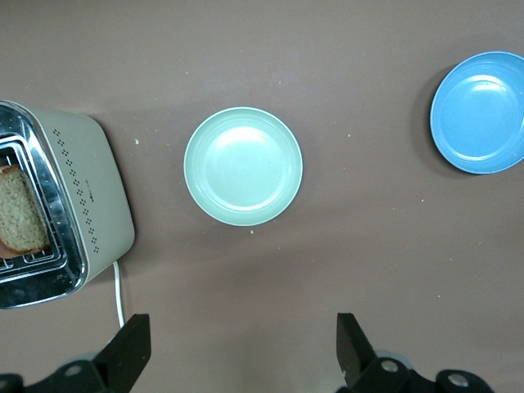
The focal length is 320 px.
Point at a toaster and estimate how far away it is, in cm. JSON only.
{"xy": [60, 149], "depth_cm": 39.4}
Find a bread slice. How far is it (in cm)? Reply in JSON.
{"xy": [24, 237], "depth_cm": 37.1}
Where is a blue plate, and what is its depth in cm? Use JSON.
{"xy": [477, 110], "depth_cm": 53.4}
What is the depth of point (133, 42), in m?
0.514
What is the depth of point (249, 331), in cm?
60.5
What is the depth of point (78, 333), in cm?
59.6
